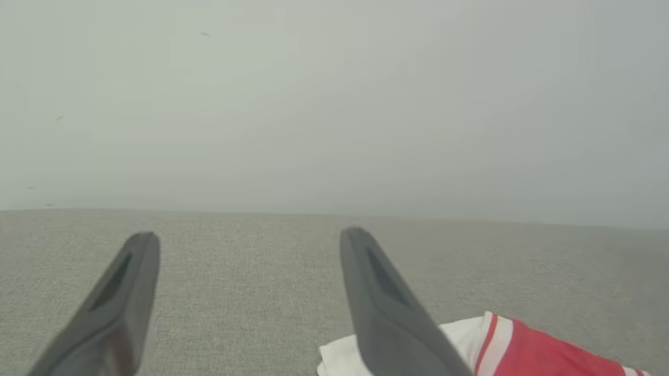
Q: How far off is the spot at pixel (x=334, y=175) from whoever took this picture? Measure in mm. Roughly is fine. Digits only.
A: 678
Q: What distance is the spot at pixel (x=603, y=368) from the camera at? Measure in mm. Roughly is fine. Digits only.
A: 306
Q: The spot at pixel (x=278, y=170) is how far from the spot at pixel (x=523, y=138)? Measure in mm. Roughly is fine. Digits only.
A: 351
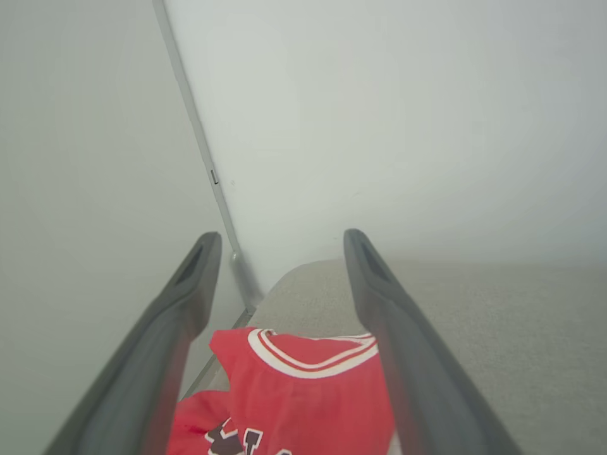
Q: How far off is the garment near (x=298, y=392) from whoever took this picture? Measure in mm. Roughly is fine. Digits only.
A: 251
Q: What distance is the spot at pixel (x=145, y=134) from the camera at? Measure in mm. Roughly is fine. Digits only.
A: 564
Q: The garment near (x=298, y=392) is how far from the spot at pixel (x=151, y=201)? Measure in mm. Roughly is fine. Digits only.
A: 473
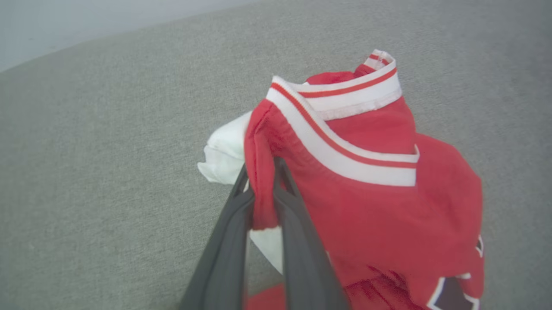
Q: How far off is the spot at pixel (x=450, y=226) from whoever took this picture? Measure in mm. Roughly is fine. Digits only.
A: 121
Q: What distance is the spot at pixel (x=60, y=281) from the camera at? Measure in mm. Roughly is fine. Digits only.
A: 153
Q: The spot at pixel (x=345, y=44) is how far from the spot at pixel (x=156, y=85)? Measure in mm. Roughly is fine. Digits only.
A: 220
